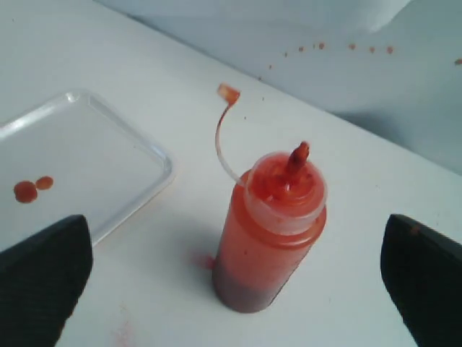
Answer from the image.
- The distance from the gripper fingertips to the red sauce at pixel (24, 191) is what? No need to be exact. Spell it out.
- thirty-five centimetres
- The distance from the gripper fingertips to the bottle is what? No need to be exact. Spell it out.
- eleven centimetres
